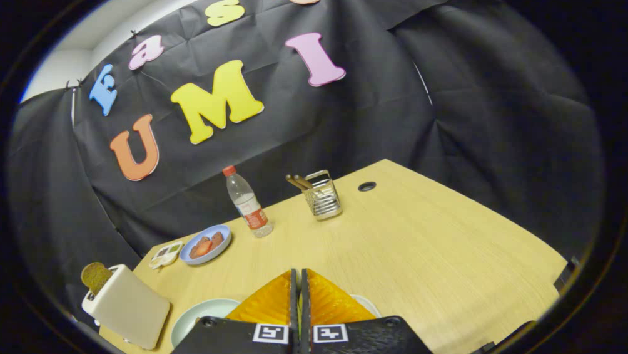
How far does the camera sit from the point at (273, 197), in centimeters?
About 85.5cm.

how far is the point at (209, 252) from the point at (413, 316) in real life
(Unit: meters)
About 0.520m.

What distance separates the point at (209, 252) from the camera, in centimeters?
About 47.1cm.

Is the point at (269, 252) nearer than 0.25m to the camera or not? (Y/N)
N.

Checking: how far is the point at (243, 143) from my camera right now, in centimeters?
About 78.0cm.

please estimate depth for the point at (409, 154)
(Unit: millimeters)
About 863mm.

